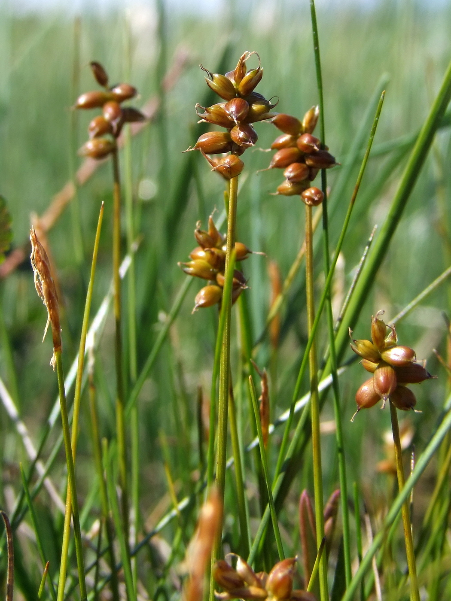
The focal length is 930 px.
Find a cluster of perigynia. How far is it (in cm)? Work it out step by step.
Position in the image: (233, 116)
Edges: (220, 174), (247, 52)
Span in pixels = √((247 − 220)² + (174 − 52)²) = 125 px
Physical span ≈ 1.0 cm
Depth = focal length × physical span ÷ span in pixels = 930 × 1.0 ÷ 125 = 7.4 cm
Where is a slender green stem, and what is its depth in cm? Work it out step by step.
Position in the image: (117, 343)
Edges: (114, 154), (126, 544)
Span in pixels = √((126 − 114)² + (544 − 154)²) = 390 px
Physical span ≈ 4.3 cm
Depth = focal length × physical span ÷ span in pixels = 930 × 4.3 ÷ 390 = 10.3 cm
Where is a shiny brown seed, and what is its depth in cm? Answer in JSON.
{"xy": [214, 142], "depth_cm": 7.5}
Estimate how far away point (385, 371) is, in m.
0.077
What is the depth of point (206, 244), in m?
0.084
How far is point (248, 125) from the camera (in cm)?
7.4
